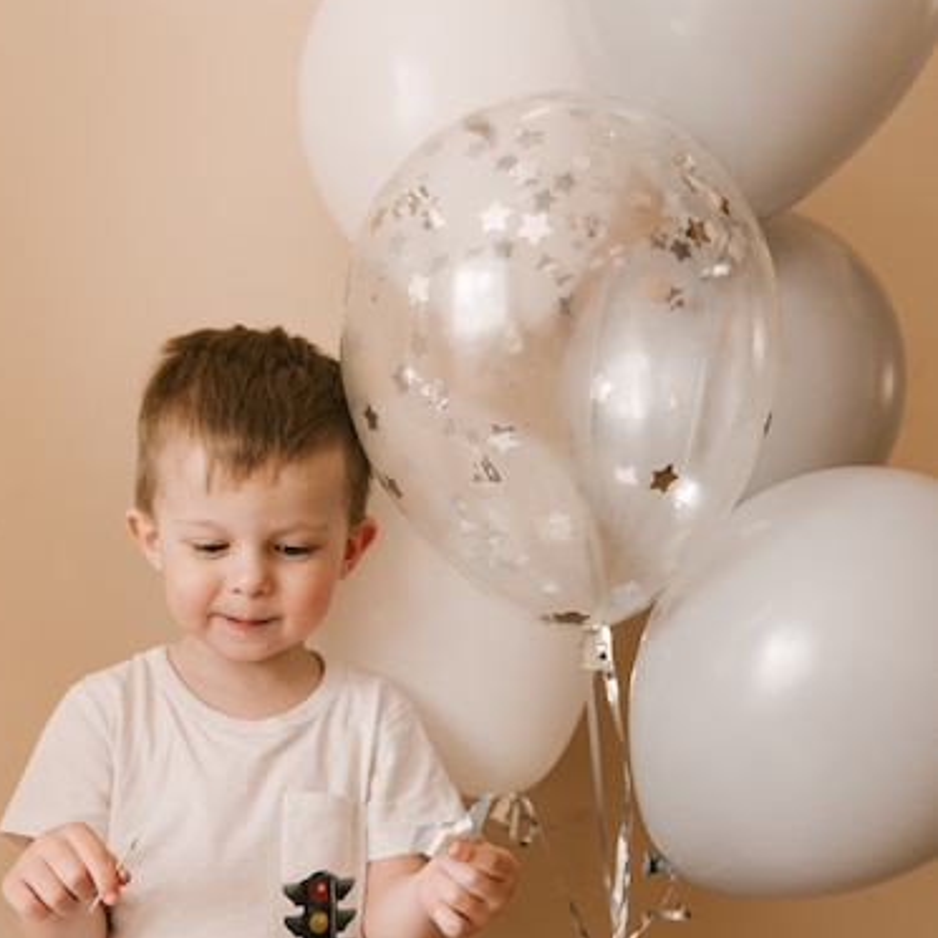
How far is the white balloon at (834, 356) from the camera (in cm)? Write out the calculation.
Opposite edges: (792, 214), (770, 487)
True size: about 18.6 cm
Size in pixels = sqrt((792 - 770)^2 + (487 - 214)^2) = 274 px
Focal length: about 1780 px
Depth = focal length * true size / size in pixels = 1780 * 18.6 / 274 = 120.8 cm
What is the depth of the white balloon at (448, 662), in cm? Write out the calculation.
Opposite edges: (341, 582), (567, 747)
True size: about 20.2 cm
Size in pixels = sqrt((567 - 341)^2 + (747 - 582)^2) = 280 px
Depth = focal length * true size / size in pixels = 1780 * 20.2 / 280 = 128.4 cm
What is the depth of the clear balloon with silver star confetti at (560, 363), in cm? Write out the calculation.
Opposite edges: (560, 96), (560, 621)
True size: about 30.0 cm
Size in pixels = 621 - 96 = 525 px
Depth = focal length * true size / size in pixels = 1780 * 30.0 / 525 = 101.7 cm
